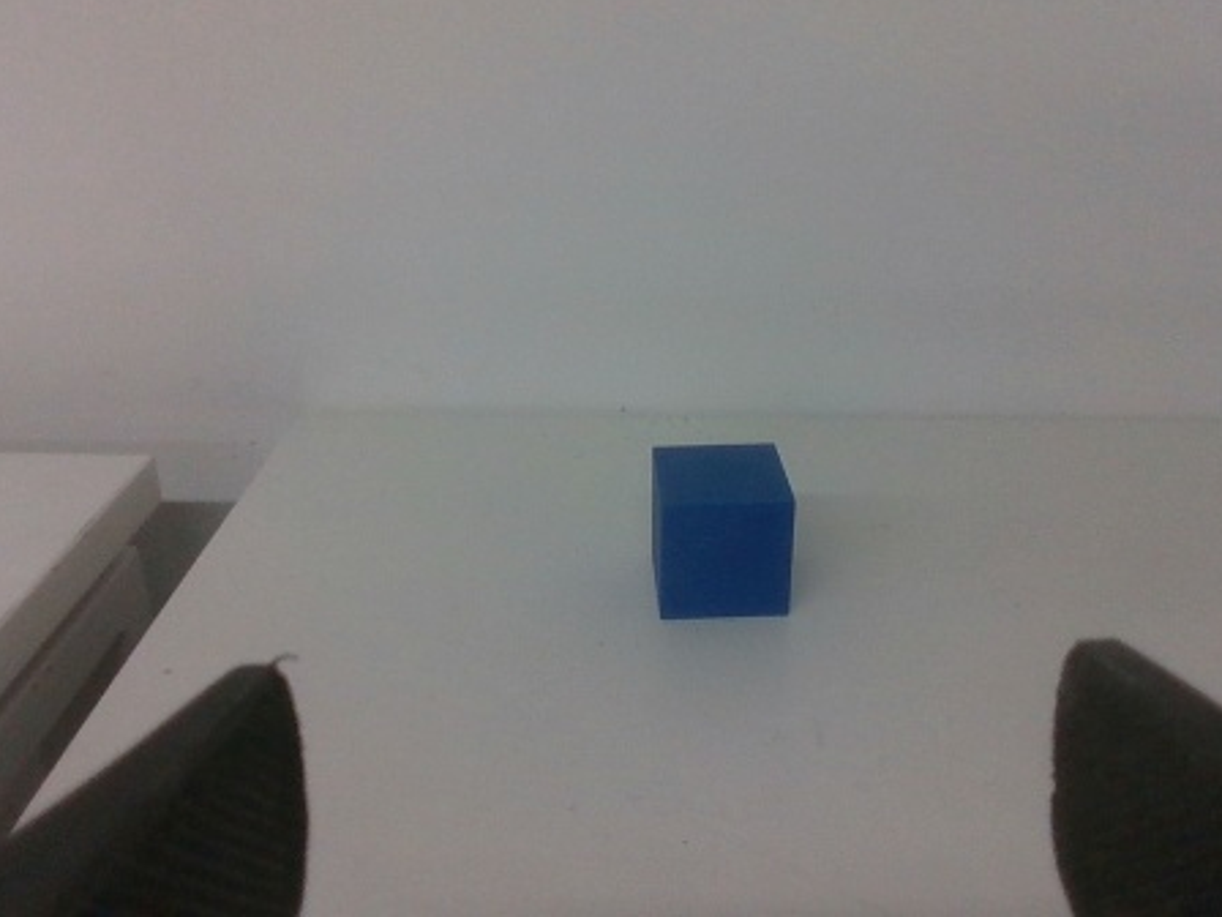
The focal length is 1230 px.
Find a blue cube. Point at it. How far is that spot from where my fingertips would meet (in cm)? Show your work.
Where the fingertips would meet: pixel (678, 748), depth ~ 11.9 cm
Blue cube: pixel (721, 484), depth ~ 45.4 cm
Forward = object depth - fingertip depth = 45.4 - 11.9 = 33.5 cm
Right of the fingertips ~ 2.7 cm
Down from the fingertips ~ -1.0 cm
Distance = sqrt(forward**2 + right**2 + down**2) = sqrt(33.5**2 + 2.7**2 + (-1.0)**2) = 33.6 cm
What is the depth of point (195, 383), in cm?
63.8
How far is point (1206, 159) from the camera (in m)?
0.576
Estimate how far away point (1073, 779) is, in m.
0.113
